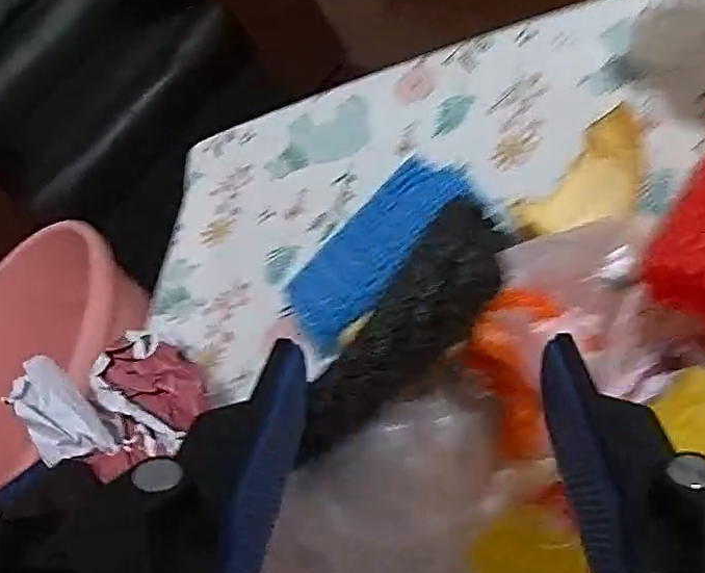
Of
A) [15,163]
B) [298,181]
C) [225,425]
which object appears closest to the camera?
[225,425]

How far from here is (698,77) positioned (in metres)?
0.221

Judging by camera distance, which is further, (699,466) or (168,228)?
(168,228)

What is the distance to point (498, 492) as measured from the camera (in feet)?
0.538

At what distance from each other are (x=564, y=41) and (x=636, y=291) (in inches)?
6.47

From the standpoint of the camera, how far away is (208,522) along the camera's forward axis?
80mm

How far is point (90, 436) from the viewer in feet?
0.673

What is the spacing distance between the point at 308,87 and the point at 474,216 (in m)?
1.260

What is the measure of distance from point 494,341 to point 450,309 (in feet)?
0.054

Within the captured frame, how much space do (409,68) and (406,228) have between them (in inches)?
4.34

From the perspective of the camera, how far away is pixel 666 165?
221mm

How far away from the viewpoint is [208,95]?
1.197 metres

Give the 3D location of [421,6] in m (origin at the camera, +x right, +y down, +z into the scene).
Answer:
(0.154, -0.651, 1.390)

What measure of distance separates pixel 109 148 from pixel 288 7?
1.539 feet

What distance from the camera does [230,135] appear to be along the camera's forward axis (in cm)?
39.3

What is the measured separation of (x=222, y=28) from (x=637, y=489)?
1228 millimetres

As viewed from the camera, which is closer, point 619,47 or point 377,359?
point 377,359

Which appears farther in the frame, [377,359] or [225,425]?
[377,359]

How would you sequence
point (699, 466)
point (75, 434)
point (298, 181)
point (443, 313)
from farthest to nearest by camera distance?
1. point (298, 181)
2. point (75, 434)
3. point (443, 313)
4. point (699, 466)

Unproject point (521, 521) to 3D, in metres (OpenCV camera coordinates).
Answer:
(0.042, 0.062, 0.154)

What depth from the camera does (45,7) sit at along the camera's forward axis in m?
1.354

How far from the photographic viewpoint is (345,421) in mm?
165

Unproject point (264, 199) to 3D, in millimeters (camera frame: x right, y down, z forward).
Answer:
(-49, -47, 349)
